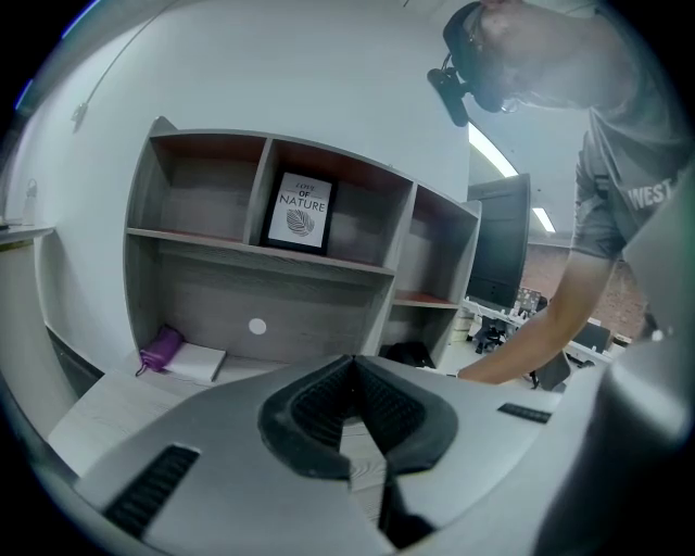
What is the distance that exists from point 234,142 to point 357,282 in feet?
1.48

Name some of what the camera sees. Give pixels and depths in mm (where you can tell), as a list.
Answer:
- dark monitor (501, 245): 671 mm
- white notebook (196, 362)
- purple pouch (162, 349)

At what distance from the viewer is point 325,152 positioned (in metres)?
0.27

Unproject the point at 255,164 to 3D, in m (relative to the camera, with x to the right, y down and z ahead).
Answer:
(-0.238, -0.282, 0.329)

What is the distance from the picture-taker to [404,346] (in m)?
0.51

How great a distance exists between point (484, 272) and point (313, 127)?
1010 mm

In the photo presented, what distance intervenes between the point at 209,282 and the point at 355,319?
0.43 m

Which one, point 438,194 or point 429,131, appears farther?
point 429,131

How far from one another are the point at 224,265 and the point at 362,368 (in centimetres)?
43.1

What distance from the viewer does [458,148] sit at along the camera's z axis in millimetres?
486

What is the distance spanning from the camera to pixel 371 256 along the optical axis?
18.40 inches

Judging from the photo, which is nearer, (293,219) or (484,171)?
(293,219)

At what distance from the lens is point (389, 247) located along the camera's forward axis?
39.6 cm

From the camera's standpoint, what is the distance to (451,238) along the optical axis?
49.6 centimetres

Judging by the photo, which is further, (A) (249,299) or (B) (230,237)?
(A) (249,299)

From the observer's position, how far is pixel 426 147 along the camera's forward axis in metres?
0.45

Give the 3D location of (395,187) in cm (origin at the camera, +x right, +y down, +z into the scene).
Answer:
(11.2, -22.4, 37.1)

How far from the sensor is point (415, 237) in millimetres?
495
